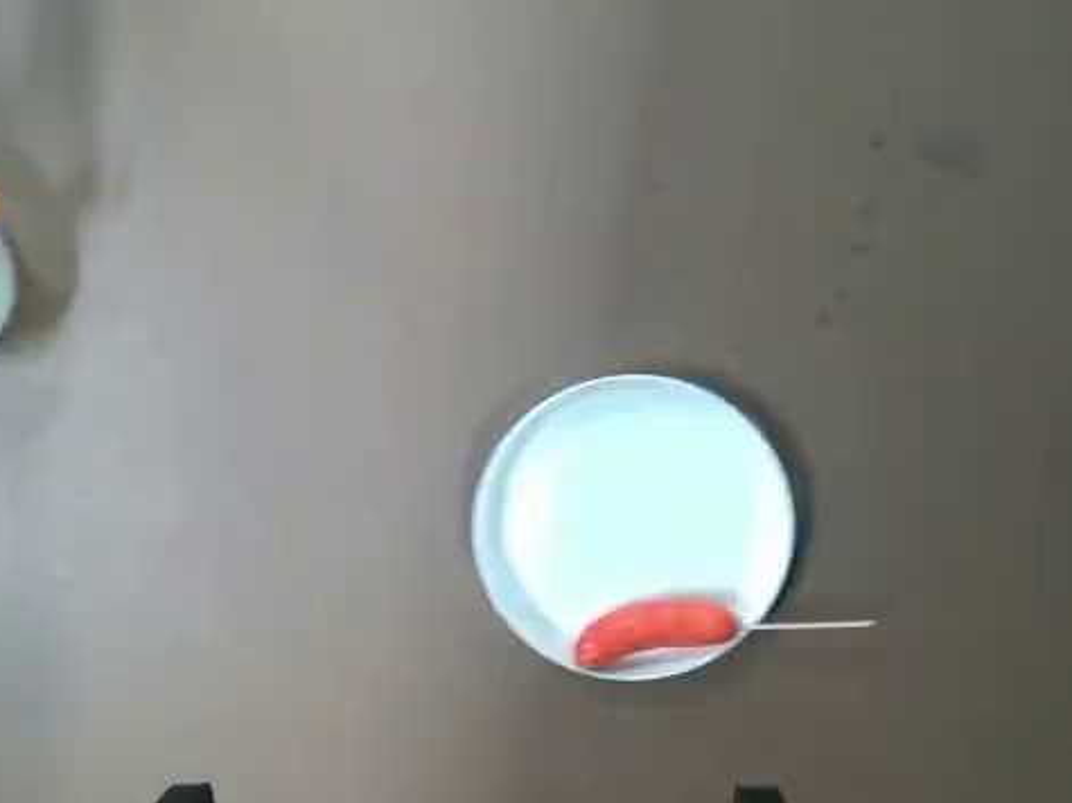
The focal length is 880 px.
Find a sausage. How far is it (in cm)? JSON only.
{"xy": [664, 621], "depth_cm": 51.0}
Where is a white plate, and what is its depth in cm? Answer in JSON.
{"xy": [633, 490], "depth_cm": 52.0}
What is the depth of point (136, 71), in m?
0.496
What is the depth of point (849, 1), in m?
0.463
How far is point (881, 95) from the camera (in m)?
0.471
